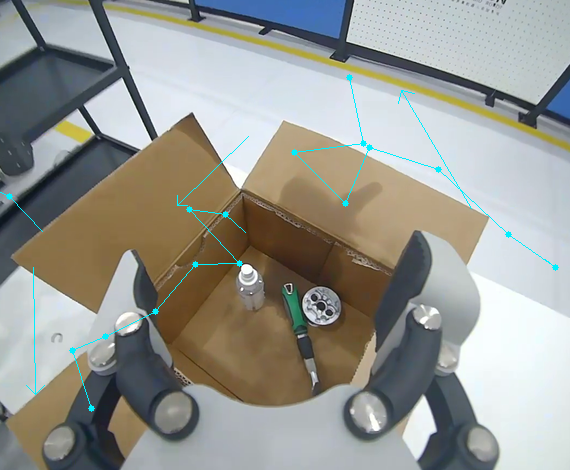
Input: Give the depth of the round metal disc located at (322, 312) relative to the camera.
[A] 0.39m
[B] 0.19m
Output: A
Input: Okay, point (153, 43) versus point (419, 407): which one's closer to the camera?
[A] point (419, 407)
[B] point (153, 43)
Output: A
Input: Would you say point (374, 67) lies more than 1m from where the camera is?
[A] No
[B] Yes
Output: B
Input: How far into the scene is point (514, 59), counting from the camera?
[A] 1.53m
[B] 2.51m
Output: A
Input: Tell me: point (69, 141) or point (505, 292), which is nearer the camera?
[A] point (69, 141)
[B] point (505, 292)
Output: B
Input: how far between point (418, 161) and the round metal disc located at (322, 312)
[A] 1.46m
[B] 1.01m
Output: A
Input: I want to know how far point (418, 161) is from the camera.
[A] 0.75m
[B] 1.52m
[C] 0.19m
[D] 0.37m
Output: B
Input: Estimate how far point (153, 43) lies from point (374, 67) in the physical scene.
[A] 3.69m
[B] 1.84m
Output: B
